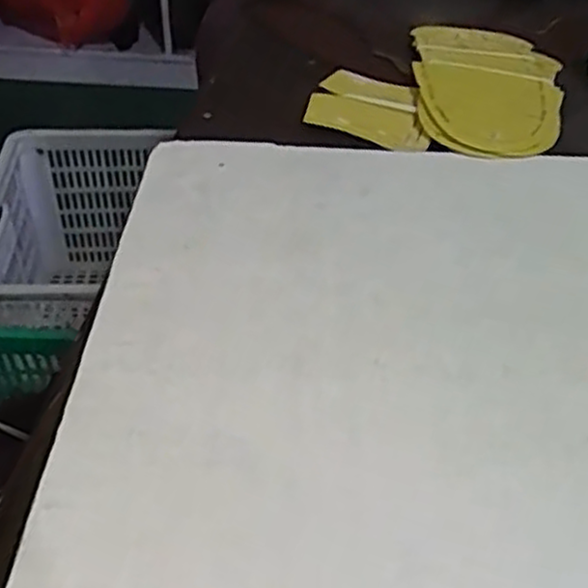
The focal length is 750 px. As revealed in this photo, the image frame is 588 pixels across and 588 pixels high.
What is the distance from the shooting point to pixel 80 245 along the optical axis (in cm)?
150.8

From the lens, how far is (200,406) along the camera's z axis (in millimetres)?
314

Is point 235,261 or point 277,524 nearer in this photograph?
point 277,524

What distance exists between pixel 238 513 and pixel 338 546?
39mm

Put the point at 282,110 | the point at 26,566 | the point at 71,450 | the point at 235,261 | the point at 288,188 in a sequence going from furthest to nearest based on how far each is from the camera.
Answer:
the point at 282,110, the point at 288,188, the point at 235,261, the point at 71,450, the point at 26,566

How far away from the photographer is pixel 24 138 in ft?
4.38

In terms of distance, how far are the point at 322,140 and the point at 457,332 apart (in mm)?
185

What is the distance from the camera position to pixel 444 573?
10.12 inches

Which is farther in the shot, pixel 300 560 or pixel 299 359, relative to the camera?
pixel 299 359

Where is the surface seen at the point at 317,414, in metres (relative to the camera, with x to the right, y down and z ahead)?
(0.010, 0.050, 0.309)

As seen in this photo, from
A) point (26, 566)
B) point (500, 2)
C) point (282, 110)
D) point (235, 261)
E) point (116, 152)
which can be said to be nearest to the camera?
point (26, 566)

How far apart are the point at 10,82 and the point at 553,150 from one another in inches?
82.51

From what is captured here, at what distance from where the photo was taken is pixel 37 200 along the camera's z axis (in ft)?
4.59

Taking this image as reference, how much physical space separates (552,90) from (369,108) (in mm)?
142

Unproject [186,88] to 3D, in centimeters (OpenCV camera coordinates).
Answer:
(-29.6, -57.0, 209.6)

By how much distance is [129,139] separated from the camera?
1386 mm

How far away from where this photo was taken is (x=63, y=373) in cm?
103.2

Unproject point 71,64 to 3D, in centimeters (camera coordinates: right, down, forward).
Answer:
(-62.9, -65.2, 216.3)

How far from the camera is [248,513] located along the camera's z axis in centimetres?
27.5

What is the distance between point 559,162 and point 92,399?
1.038 ft

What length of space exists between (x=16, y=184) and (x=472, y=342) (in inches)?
45.94

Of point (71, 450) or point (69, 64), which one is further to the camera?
point (69, 64)

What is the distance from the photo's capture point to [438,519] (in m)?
0.27
